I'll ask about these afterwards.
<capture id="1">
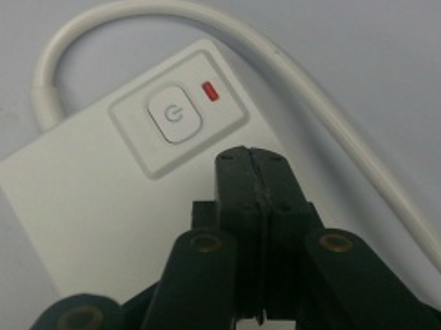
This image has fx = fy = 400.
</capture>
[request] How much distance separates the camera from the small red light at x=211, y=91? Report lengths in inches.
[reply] 5.0 inches
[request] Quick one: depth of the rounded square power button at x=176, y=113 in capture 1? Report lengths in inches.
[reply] 5.0 inches
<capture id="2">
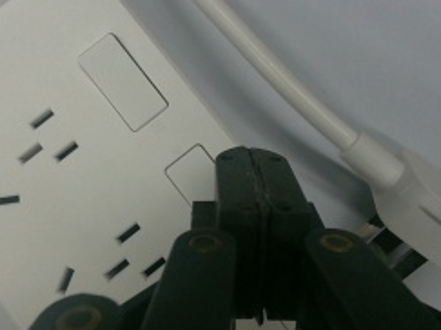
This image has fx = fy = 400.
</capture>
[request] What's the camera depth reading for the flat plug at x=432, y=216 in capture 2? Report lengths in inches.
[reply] 4.2 inches
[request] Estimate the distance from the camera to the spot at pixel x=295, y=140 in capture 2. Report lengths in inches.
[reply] 5.6 inches
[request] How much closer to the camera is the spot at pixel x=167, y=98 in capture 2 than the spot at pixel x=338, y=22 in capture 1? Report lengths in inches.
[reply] 1.5 inches
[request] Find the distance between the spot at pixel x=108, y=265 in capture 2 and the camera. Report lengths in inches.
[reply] 4.6 inches
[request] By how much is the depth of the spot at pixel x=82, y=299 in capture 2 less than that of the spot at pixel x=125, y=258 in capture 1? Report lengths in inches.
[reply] 2.5 inches
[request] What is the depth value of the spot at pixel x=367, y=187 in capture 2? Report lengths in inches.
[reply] 5.6 inches
